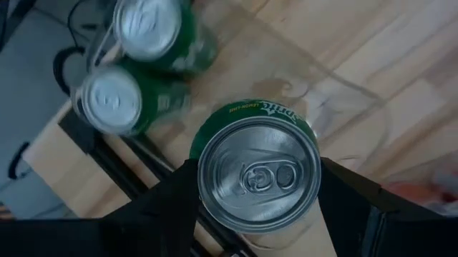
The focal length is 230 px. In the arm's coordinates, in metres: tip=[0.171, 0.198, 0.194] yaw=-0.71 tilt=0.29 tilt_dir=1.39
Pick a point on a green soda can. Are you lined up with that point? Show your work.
Green soda can: at (131, 100)
Where the gripper would land: (252, 170)
Offset right in the picture ≈ -0.104 m
Offset up in the picture ≈ 0.037 m
Picture right, in the arm's axes = (cos(yaw), sin(yaw)) = (cos(-0.71), sin(-0.71)) = (0.758, -0.652)
Picture up, in the arm's axes = (-sin(yaw), cos(yaw)) = (0.652, 0.758)
Move = offset right × picture right + offset up × picture up = -0.104 × (0.758, -0.652) + 0.037 × (0.652, 0.758) = (-0.055, 0.096) m
Target = tip + move = (0.171, 0.198) + (-0.055, 0.096) = (0.116, 0.294) m
Distance to move = √((-0.055)² + 0.096²) = 0.111 m
Lined up (within 0.02 m)? 0.111 ≥ 0.02, so no
